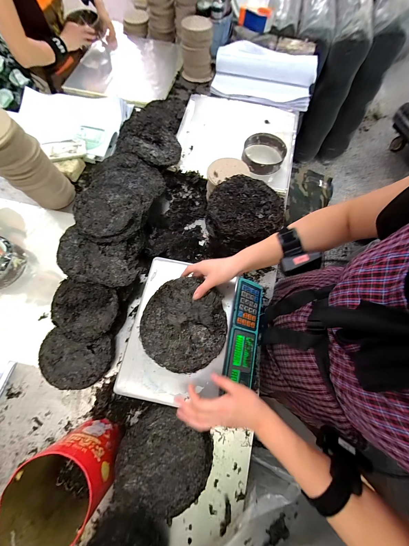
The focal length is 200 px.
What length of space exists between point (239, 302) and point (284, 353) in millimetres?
166

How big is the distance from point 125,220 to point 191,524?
0.80m

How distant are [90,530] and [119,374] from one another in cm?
41.0

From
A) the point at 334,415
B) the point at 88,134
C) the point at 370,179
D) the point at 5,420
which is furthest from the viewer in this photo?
the point at 370,179

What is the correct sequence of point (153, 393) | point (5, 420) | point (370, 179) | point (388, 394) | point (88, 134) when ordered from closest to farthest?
point (388, 394) < point (153, 393) < point (5, 420) < point (88, 134) < point (370, 179)

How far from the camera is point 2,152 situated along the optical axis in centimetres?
54.9

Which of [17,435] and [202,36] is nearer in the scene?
[17,435]

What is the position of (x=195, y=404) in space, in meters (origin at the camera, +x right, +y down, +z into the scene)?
(-0.015, 0.228, 0.347)

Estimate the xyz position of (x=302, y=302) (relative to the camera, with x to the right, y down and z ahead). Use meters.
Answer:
(0.194, 0.058, 0.396)

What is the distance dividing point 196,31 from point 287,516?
6.170ft

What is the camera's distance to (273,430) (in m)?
0.32

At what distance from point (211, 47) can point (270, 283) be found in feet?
4.11

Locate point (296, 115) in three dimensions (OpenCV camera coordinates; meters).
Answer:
(0.459, -0.785, 0.995)

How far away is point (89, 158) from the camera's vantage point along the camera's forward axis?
2.687 feet

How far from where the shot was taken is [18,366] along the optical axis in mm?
592

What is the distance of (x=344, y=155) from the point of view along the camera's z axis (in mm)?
1942

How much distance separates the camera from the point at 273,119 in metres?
0.97

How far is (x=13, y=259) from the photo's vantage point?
0.65 m

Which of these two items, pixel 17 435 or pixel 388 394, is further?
pixel 17 435

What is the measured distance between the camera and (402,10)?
3.761 ft

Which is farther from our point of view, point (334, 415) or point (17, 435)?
point (17, 435)

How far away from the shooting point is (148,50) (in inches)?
45.56

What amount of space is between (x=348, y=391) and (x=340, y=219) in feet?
0.88
